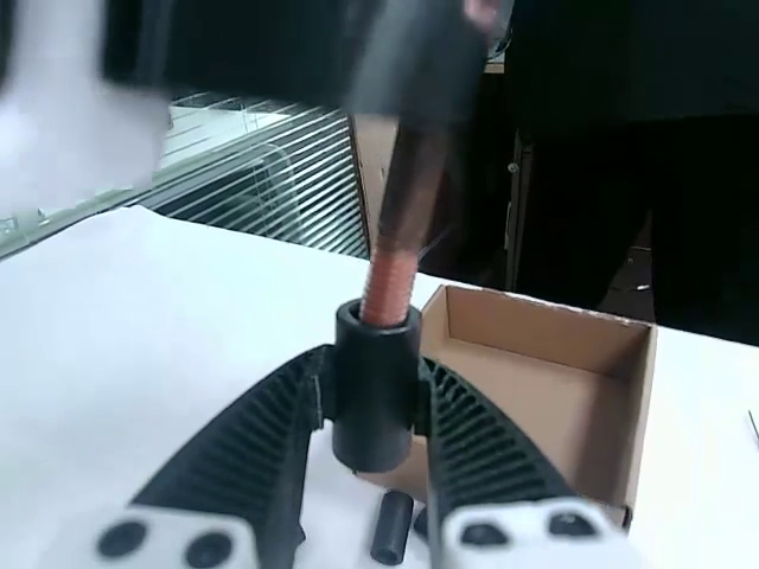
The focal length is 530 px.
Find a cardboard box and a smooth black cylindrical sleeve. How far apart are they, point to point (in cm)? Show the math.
Cardboard box: pixel (565, 370), depth ≈ 39.2 cm
Smooth black cylindrical sleeve: pixel (394, 522), depth ≈ 29.1 cm
Offset across the image ≈ 14.2 cm
Depth offset = 39.2 − 29.1 = 10.1 cm
Straight-line distance = √(offset across the image² + depth offset²) = √(14.2² + 10.1²) = 17.4 cm
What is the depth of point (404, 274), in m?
0.124
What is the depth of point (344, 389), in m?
0.135
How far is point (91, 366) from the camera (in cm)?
45.3
